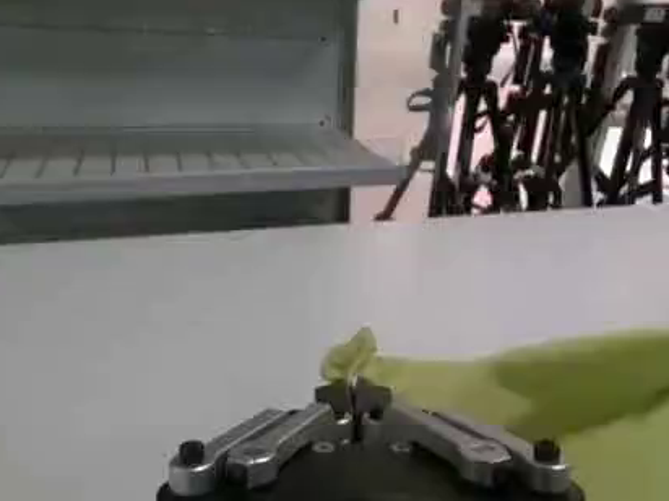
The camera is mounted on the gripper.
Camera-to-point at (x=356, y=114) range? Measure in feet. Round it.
Roughly 4 ft.
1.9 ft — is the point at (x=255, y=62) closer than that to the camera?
No.
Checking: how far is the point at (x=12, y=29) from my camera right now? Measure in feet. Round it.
Roughly 3 ft.
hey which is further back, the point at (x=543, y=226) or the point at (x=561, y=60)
The point at (x=561, y=60).
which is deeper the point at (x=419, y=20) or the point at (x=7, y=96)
The point at (x=419, y=20).
